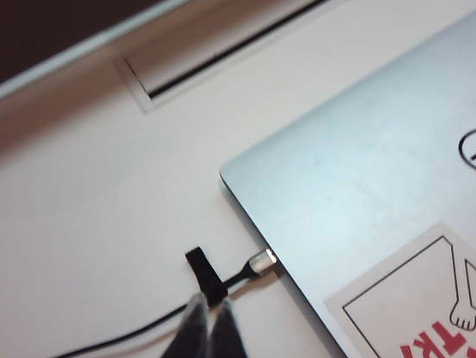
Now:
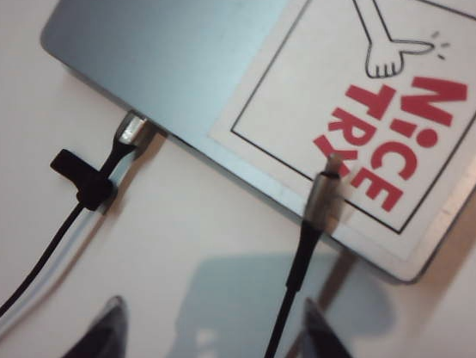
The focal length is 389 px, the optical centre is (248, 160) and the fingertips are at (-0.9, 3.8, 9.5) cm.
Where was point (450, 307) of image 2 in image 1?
out of view
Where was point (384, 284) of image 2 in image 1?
out of view
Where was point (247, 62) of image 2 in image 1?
[369, 266]
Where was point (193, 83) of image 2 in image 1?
[325, 259]
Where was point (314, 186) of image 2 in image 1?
out of view
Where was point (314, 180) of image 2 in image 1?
out of view
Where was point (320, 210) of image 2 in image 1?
out of view
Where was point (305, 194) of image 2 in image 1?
out of view
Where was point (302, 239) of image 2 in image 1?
out of view
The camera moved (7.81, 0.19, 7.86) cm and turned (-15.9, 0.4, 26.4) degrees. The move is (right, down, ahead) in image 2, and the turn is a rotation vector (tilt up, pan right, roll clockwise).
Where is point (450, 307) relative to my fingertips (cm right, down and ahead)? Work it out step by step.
Same point in image 1: out of view, so can't triangulate
Depth ≈ 13.6 cm
Right of the camera = (x − centre x) × depth ÷ focal length = (450 − 248) × 13.6 ÷ 389 = 7.1 cm
Down from the camera = (y − centre y) × depth ÷ focal length = (307 − 160) × 13.6 ÷ 389 = 5.1 cm
From the fingertips = (right, down, depth) − fingertips = (7.1, 5.1, 13.6) − (-0.9, 3.8, 9.5) = (8.0, 1.3, 4.1) cm
Between the fingers? no
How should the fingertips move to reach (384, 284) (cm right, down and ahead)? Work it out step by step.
Same point in image 1: out of view, so can't triangulate
Depth ≈ 14.6 cm
Right of the camera = (x − centre x) × depth ÷ focal length = (384 − 248) × 14.6 ÷ 389 = 5.1 cm
Down from the camera = (y − centre y) × depth ÷ focal length = (284 − 160) × 14.6 ÷ 389 = 4.7 cm
From the fingertips = (right, down, depth) − fingertips = (5.1, 4.7, 14.6) − (-0.9, 3.8, 9.5) = (6.0, 0.9, 5.1) cm
Between the fingers? no
